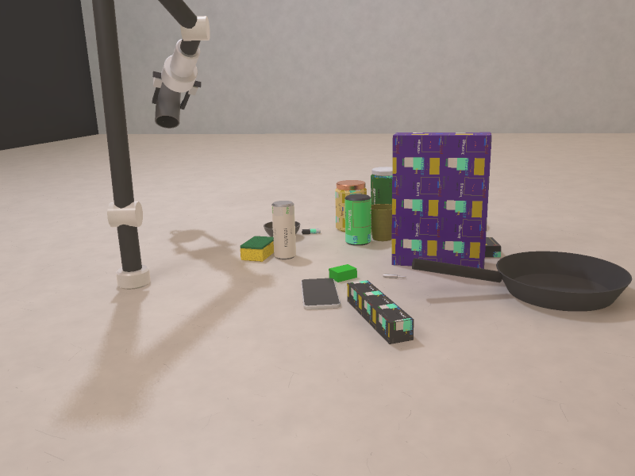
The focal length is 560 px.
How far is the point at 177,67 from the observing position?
1.346 metres

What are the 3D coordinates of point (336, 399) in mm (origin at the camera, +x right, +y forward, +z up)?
(26, 747, -216)

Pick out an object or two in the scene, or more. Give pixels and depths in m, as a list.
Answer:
- sponge [257, 248]: 1.308 m
- block [343, 273]: 1.173 m
- can [357, 219]: 1.396 m
- phone [320, 293]: 1.090 m

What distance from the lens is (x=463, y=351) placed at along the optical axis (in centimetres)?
86.7

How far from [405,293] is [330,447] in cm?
49.3

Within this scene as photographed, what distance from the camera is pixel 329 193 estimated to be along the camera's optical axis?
2.068 metres

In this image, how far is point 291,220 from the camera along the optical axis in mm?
1305

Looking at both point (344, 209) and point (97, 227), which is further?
point (97, 227)

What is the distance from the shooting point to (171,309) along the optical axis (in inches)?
41.57

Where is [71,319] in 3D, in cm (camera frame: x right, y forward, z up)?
(-45.4, 102.6, -15.0)

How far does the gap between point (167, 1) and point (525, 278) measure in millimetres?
948

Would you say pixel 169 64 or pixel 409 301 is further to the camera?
pixel 169 64

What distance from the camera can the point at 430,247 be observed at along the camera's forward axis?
1232mm

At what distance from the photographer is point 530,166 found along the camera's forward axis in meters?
2.523

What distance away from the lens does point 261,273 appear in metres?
1.239

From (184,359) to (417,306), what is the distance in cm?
43.3

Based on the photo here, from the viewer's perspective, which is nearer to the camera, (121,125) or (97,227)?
(121,125)

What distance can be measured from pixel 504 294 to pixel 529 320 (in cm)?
11.8
